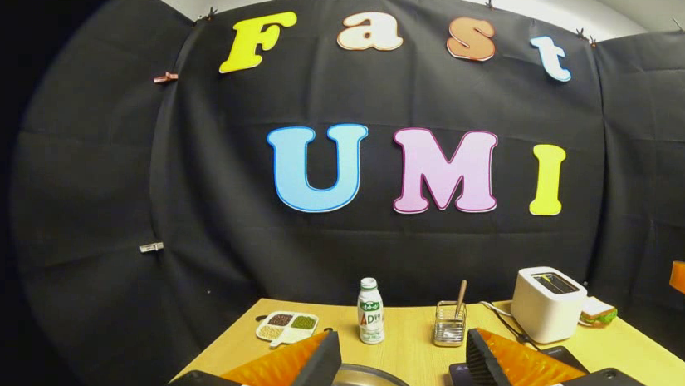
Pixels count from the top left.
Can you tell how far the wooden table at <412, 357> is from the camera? about 50.0 centimeters
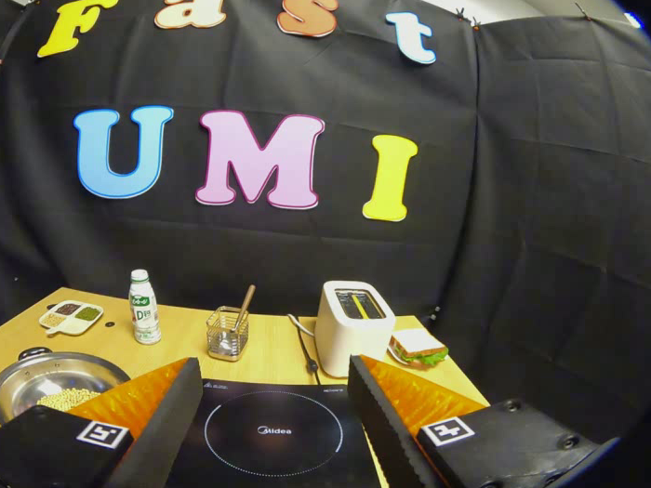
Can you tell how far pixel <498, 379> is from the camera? about 88.1 centimeters
